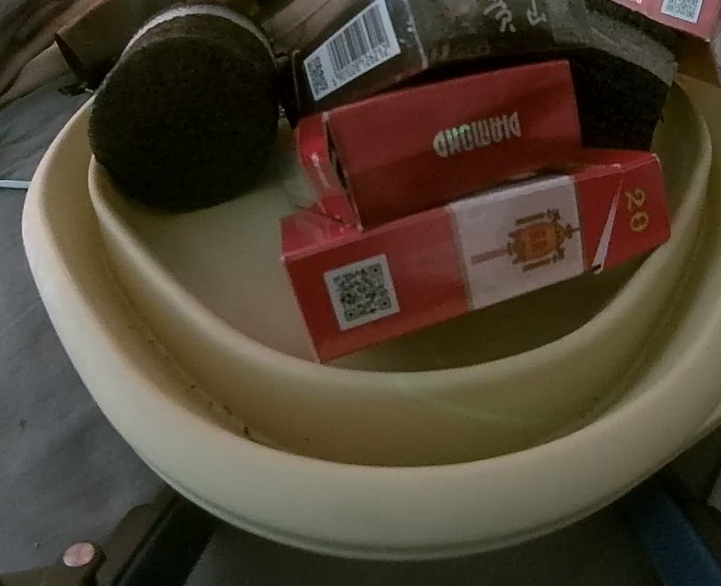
Verify: the cream basin seen at 399,492 has smaller depth from the camera than the spot at 606,560. Answer yes or no. Yes
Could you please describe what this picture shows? A cream-coloured plastic basin sits on a grey surface, holding red printed boxes, a dark round object and other dark items, with parts of a gripper visible at the bottom edge.
I want to know how far the cream basin seen at 399,492 is from the spot at 112,46. A rough figure will do. 0.31 m
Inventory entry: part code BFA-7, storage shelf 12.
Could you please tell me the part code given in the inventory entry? BFA-7
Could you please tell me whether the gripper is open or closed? It is open.
what depth is the spot at 63,376 at
A rough figure will do. 0.14 m
